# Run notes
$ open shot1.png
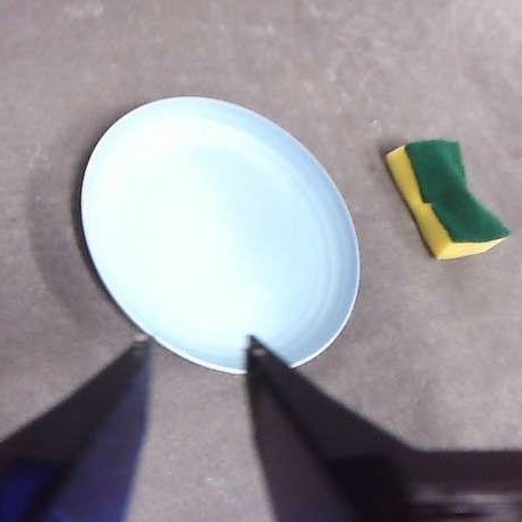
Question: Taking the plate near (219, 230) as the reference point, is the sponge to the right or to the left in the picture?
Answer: Right.

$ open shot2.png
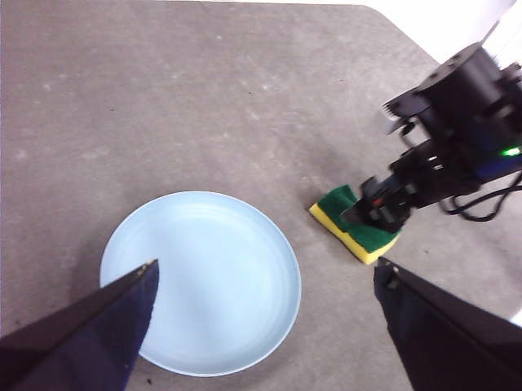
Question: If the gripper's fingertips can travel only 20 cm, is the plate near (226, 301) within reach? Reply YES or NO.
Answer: NO.

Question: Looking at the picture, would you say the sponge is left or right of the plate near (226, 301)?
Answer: Right.

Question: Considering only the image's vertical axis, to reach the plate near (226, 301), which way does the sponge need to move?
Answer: Down.

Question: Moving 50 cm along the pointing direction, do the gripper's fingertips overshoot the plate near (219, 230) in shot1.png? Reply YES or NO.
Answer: YES.

